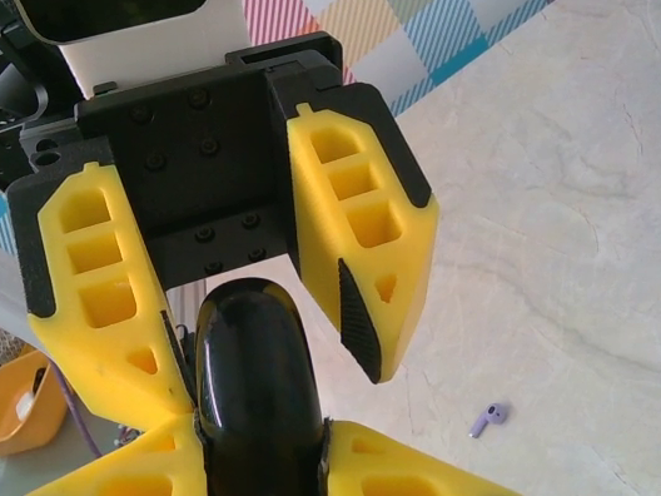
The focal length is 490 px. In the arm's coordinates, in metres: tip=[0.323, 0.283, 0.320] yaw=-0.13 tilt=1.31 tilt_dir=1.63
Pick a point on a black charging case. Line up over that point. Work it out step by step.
Black charging case: at (254, 376)
Where the gripper would land: (268, 450)
Offset right in the image ≈ 0.012 m (measured in the arm's xy plane; from this camera angle, the point appears left of the landing spot)
Offset up in the image ≈ 0.002 m
Image right, in the arm's axes = (cos(yaw), sin(yaw)) = (cos(-0.13), sin(-0.13)) = (0.992, -0.130)
Image up, in the arm's axes = (-sin(yaw), cos(yaw)) = (0.130, 0.992)
Move = offset right × image right + offset up × image up = 0.012 × (0.992, -0.130) + 0.002 × (0.130, 0.992) = (0.012, 0.000) m
New position = tip + move = (0.323, 0.283) + (0.012, 0.000) = (0.335, 0.283) m
Distance to move = √(0.012² + 0.000²) = 0.012 m
Already lined up (within 0.02 m)? 0.012 < 0.02, so yes
